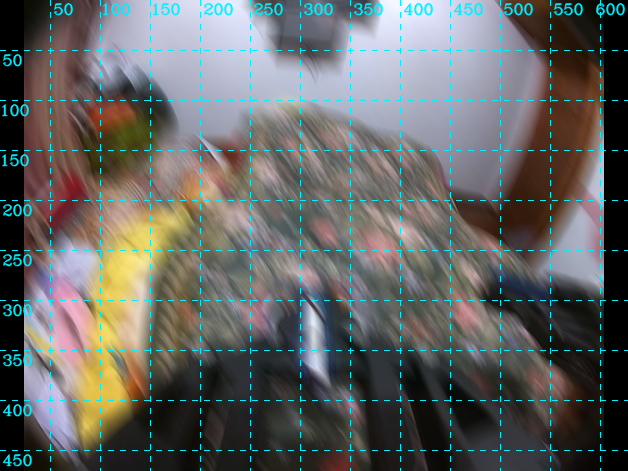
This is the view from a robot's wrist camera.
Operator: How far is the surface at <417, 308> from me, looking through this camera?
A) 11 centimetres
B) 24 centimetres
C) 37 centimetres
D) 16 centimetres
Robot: B) 24 centimetres
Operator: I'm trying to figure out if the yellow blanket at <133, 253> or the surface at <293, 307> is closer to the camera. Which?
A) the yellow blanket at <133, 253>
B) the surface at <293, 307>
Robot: B) the surface at <293, 307>
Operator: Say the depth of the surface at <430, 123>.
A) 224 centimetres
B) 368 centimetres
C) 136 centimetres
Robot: C) 136 centimetres
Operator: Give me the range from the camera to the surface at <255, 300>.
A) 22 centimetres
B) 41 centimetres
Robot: A) 22 centimetres
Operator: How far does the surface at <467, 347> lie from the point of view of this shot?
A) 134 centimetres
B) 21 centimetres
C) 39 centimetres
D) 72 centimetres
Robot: B) 21 centimetres
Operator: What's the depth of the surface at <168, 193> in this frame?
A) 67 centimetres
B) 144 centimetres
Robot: A) 67 centimetres
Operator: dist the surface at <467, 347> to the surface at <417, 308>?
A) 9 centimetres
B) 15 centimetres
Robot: A) 9 centimetres
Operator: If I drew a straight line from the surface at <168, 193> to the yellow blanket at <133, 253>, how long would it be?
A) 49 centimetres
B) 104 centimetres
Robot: A) 49 centimetres
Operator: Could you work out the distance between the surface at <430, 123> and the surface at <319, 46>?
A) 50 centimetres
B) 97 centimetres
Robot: B) 97 centimetres
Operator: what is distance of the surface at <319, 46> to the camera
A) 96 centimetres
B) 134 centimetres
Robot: A) 96 centimetres
